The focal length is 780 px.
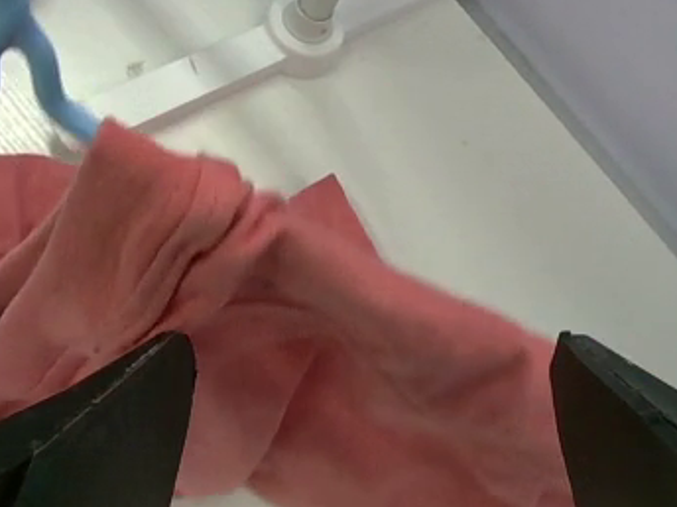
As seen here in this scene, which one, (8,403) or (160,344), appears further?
(8,403)

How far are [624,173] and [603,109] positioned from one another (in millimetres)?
58

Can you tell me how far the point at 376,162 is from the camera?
1.829ft

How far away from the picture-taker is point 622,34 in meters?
0.586

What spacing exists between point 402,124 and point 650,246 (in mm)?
236

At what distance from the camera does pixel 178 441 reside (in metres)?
0.142

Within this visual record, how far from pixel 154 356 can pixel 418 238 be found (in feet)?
1.410

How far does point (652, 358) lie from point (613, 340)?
0.127 feet

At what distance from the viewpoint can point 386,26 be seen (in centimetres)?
59.6

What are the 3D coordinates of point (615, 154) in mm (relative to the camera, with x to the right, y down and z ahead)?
(236, -85, 650)

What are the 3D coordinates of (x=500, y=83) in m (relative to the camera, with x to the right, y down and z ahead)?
(0.132, -0.138, 0.623)

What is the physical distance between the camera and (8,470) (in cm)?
8.3

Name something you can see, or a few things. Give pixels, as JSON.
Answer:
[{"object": "shirt", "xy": [337, 362]}]

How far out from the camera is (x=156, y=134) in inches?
19.71

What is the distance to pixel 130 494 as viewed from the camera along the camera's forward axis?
116 mm

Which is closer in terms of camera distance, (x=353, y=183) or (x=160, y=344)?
(x=160, y=344)

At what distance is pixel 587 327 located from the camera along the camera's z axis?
58.4cm

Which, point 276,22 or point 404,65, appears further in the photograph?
point 404,65
